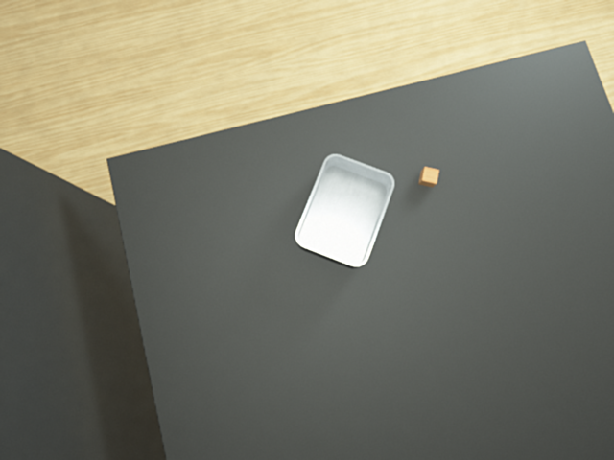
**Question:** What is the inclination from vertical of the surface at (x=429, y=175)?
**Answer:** About 89°.

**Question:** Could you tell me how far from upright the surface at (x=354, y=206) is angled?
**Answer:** About 90°.

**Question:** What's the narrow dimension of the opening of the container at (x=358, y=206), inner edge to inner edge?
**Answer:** About 11.9 centimeters.

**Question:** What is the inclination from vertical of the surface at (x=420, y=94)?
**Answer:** About 90°.

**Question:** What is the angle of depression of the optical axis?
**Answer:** About 81°.

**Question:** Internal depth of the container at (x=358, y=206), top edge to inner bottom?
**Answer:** About 5.5 centimeters.

